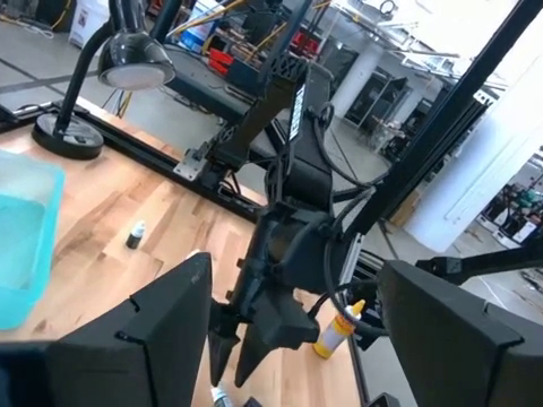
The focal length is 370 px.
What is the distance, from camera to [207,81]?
47.19 inches

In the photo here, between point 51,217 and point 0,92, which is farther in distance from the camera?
point 0,92

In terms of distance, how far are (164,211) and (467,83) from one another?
0.542m

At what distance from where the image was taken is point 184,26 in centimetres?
123.3

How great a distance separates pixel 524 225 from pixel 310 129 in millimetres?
5080

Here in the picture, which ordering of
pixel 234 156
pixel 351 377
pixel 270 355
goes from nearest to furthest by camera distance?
pixel 270 355, pixel 351 377, pixel 234 156

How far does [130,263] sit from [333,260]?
0.325 metres

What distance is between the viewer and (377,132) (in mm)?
4793

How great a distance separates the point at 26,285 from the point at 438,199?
3785mm

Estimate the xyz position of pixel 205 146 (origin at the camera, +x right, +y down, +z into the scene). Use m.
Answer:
(-0.150, -0.129, 0.825)

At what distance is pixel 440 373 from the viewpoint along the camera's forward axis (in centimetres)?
5.9

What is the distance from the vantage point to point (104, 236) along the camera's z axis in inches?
21.89

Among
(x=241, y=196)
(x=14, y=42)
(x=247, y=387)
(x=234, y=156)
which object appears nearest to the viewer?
(x=247, y=387)

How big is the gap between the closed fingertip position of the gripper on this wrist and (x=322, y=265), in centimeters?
24.1

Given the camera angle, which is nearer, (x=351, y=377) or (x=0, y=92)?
(x=351, y=377)

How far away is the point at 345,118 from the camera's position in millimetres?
5073

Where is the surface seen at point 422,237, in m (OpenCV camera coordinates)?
(1.548, 0.355, 3.775)

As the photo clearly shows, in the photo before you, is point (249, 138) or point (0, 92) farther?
point (0, 92)

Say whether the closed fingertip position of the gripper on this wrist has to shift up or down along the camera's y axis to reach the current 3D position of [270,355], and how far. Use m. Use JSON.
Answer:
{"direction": "down", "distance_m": 0.195}

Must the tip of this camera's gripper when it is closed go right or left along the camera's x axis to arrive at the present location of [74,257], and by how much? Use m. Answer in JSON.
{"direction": "left", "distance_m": 0.278}

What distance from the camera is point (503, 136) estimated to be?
3383 mm

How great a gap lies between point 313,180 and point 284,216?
0.051m

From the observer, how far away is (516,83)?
3.350 meters

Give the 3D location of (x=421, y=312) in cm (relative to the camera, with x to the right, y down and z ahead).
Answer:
(2.9, 2.1, 7.1)

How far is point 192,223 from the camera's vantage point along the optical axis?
70.3cm

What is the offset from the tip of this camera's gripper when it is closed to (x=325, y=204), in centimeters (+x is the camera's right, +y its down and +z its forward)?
(4.8, -2.0, 28.1)

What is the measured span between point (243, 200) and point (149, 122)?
6.908 ft
